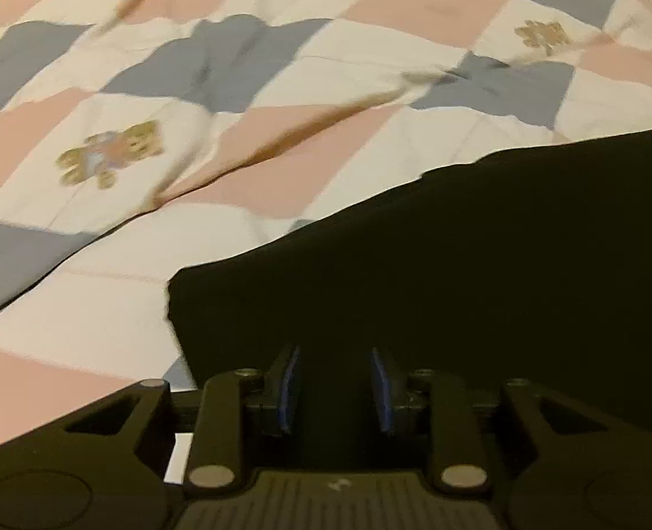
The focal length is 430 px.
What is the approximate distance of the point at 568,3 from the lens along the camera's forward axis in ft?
1.392

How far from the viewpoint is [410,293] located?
0.225 m

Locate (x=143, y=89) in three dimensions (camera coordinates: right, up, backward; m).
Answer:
(-0.150, 0.141, -0.307)

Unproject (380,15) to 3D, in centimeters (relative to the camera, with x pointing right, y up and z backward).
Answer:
(5.4, 25.2, -38.2)

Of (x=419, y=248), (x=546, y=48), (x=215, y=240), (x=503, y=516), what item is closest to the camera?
(x=503, y=516)

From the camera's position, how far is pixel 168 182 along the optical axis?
285mm

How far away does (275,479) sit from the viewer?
2.48 inches

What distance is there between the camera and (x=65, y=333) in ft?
0.740

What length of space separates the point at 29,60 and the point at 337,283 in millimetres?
389

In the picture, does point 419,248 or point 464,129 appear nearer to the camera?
point 419,248

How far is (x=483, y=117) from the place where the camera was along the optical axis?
1.078ft

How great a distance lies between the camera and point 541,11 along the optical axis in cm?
41.5

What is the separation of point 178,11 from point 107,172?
0.697ft

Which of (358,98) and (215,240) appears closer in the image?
(215,240)

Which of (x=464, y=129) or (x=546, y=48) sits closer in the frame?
(x=464, y=129)

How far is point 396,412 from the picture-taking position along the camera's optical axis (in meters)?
0.094

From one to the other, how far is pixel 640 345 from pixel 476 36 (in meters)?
0.351

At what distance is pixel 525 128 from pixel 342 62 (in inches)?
6.69

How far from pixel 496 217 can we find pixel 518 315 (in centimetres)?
6.1

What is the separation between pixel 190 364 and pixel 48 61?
1.107ft

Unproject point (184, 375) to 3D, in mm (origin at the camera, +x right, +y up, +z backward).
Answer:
(-78, -61, -222)

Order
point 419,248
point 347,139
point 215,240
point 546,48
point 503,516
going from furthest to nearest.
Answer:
point 546,48 → point 347,139 → point 215,240 → point 419,248 → point 503,516

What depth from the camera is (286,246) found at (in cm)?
23.8
